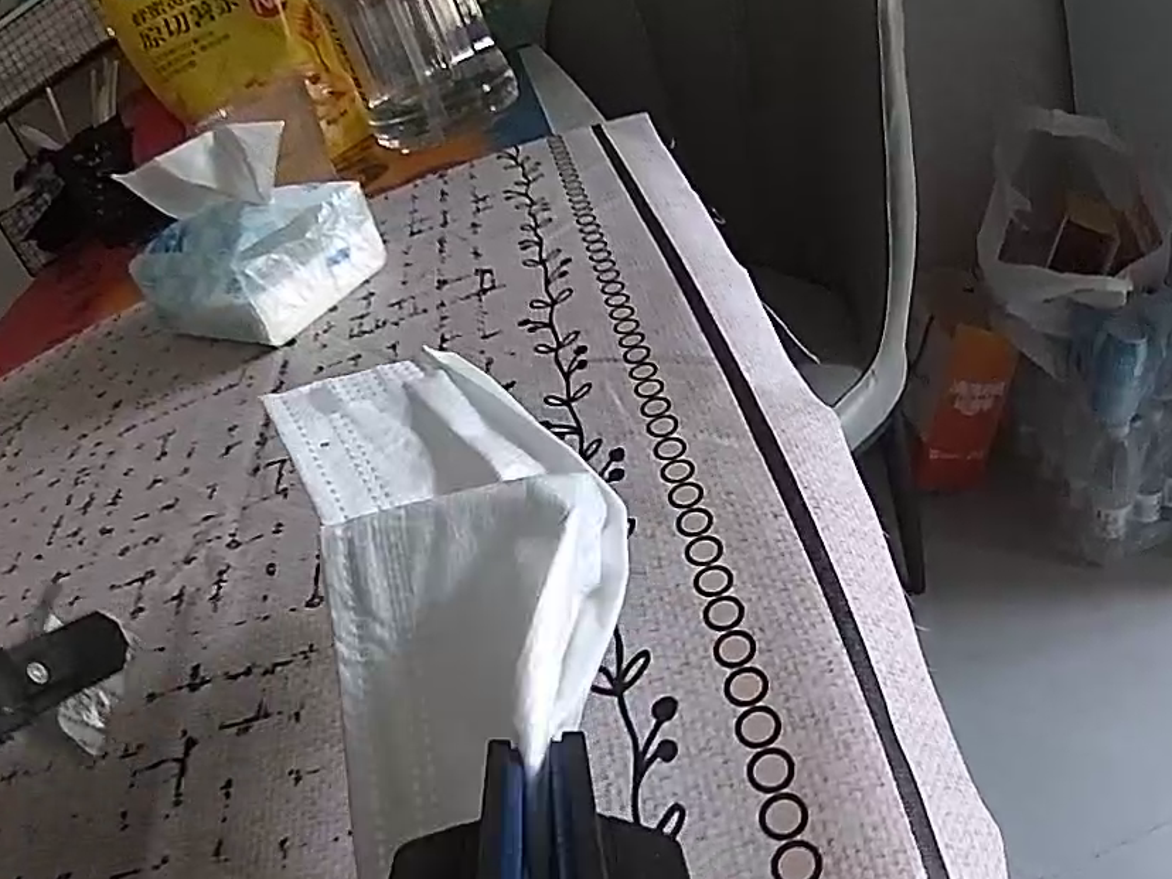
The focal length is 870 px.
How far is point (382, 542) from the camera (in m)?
0.15
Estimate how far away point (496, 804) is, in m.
0.10
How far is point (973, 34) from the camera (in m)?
0.89
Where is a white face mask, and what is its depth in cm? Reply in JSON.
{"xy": [447, 544], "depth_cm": 14.8}
